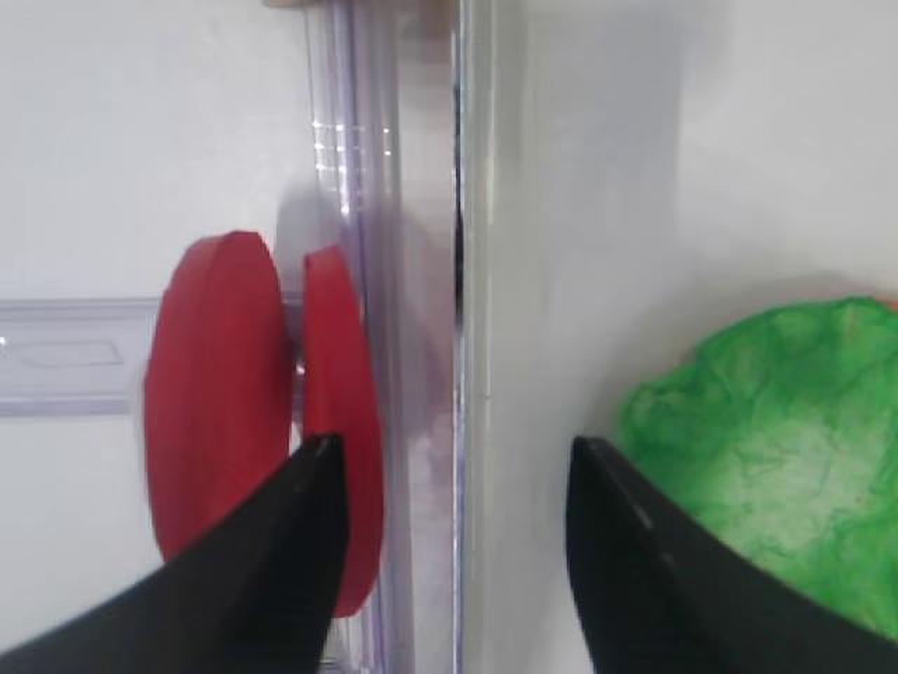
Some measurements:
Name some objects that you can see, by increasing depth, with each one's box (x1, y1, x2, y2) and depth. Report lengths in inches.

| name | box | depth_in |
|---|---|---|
| red oval object | [303, 247, 384, 616] | 4.9 |
| red oval object | [145, 232, 295, 559] | 5.1 |
| clear plastic container | [0, 0, 460, 674] | 7.0 |
| clear plastic container | [463, 0, 898, 674] | 7.2 |
| green crumpled object | [617, 298, 898, 639] | 7.4 |

